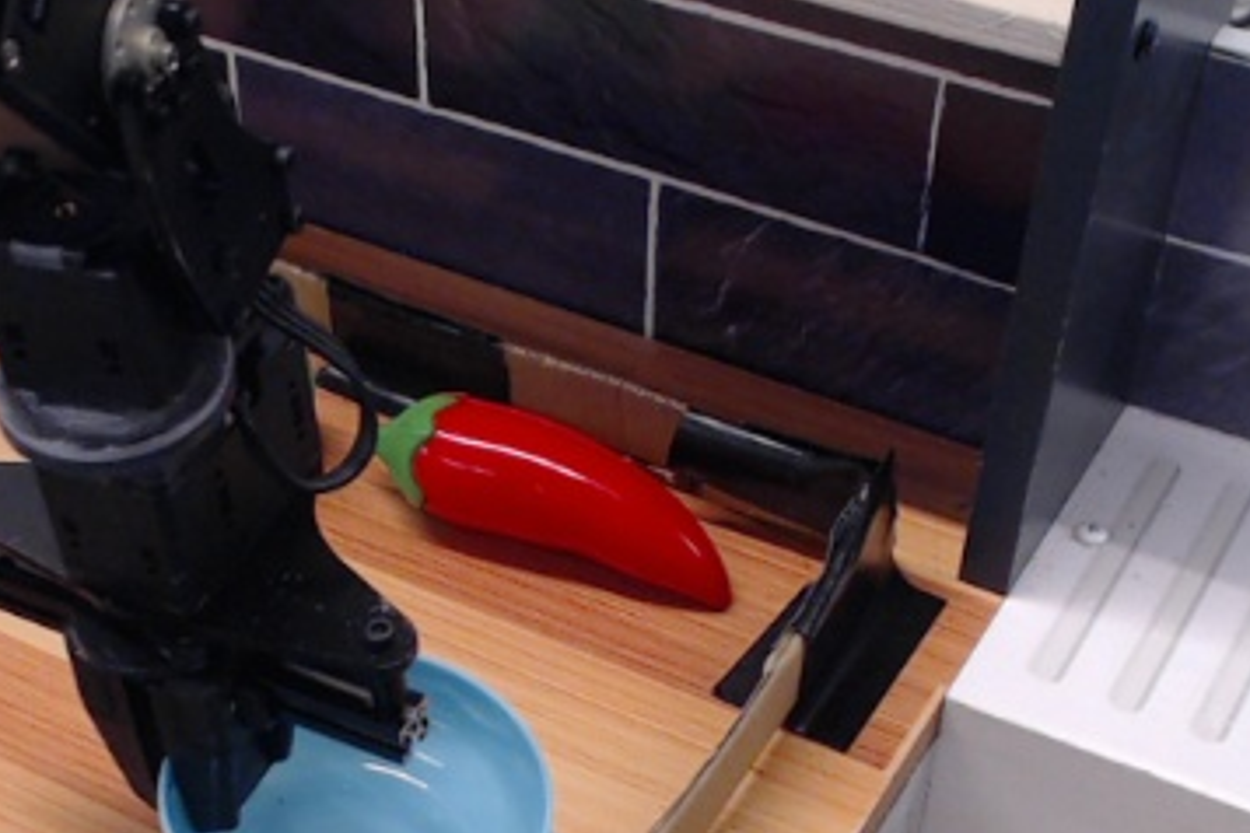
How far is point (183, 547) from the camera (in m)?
0.356
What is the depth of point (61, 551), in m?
0.383
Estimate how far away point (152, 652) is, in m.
0.398
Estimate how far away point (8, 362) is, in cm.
33.3
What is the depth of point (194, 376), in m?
0.341
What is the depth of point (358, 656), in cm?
36.4
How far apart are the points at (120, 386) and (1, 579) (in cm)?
8.6
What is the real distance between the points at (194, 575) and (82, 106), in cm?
10.2
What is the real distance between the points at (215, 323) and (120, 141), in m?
0.041
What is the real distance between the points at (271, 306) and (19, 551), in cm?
6.8
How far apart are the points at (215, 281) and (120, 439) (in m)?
0.031
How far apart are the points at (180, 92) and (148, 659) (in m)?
0.131
